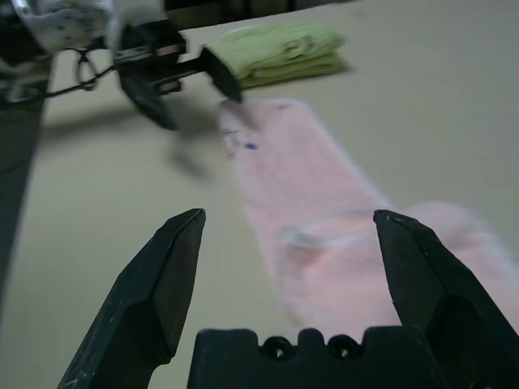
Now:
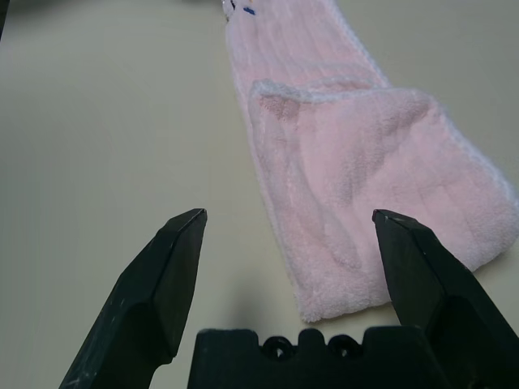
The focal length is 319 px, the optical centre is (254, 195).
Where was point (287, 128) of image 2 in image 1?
[304, 269]
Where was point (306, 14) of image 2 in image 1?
[302, 141]
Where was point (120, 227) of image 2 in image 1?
out of view
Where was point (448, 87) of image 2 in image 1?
[446, 200]
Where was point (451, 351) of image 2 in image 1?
on the gripper
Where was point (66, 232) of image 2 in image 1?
out of view
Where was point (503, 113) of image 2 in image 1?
[505, 220]
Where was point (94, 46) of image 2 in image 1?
[115, 196]
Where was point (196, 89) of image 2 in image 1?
[212, 232]
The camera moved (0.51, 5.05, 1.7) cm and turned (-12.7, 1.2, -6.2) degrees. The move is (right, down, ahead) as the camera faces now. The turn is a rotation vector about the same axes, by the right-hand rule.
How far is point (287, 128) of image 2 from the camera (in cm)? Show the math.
In image 1: (304, 269)
Lens distortion: small
Without the rotation = (304, 269) rotated by (12.7, -1.2, 6.2) degrees = (292, 201)
Shift in y = 201 − 128 = 73 px
Pixels from centre = 201 − 195 = 6 px
Depth = (focal length × move down − pixels from centre × move ahead) / shift = (319 × 5.05 − 6 × 1.7) / 73 = (1610.95 − 10.2) / 73 = 1600.75 / 73 = 21.9 cm
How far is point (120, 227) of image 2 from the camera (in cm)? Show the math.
In image 1: out of view, so can't triangulate
Estimated depth ≈ 18.1 cm
